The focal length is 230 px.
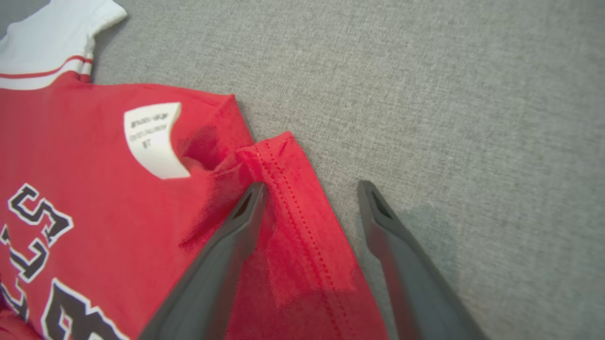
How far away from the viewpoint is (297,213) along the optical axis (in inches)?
3.87

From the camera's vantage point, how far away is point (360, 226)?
9.5 centimetres

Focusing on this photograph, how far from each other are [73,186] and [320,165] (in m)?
0.150

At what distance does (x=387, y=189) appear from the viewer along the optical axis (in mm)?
94

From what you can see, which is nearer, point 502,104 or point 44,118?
point 502,104

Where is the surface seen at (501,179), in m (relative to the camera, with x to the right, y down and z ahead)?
(0.075, 0.005, 0.086)

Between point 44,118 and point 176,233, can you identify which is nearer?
point 176,233

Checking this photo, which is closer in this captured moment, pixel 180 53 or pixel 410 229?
pixel 410 229

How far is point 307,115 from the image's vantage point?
109 millimetres

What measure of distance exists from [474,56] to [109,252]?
0.202 meters

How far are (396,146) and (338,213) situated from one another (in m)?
0.037

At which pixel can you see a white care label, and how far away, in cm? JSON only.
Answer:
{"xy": [151, 139], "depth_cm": 8.4}

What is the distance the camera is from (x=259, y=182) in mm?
100

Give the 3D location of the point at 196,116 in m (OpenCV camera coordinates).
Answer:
(-0.052, -0.025, 0.114)

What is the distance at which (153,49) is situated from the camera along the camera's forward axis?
146mm

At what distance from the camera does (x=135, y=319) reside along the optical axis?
0.346 feet

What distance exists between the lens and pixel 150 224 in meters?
0.118

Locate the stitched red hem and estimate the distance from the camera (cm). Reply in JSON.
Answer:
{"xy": [293, 198], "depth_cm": 10.0}
